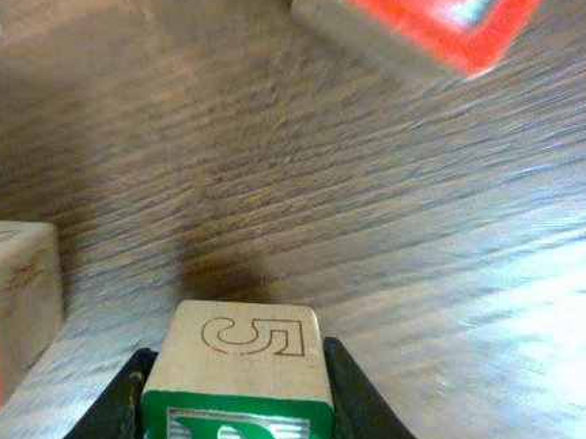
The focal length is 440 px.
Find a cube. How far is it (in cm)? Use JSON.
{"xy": [431, 22], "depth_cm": 6.3}
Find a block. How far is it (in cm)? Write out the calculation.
Position in the image: (237, 400)
Opposite edges: (147, 380), (328, 380)
Span in the image = 328 − 147 = 181 px
Actual span ≈ 3.1 cm
Distance from the camera = focal length × actual span / span in the image = 440 × 3.1 / 181 = 7.5 cm
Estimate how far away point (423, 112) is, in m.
0.10
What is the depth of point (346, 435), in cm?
6.8
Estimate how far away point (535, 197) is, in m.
0.10
